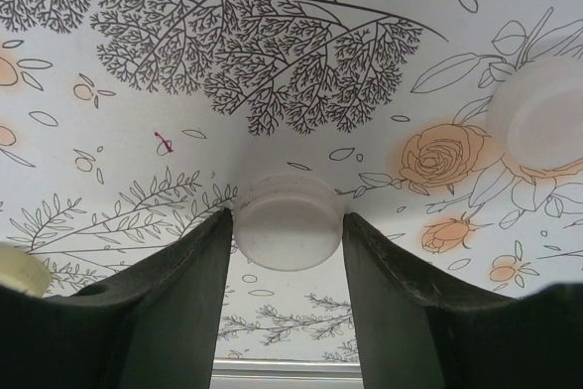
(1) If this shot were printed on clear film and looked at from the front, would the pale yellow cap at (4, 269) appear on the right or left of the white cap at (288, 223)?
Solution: left
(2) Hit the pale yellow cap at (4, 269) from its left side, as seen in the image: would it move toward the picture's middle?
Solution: yes
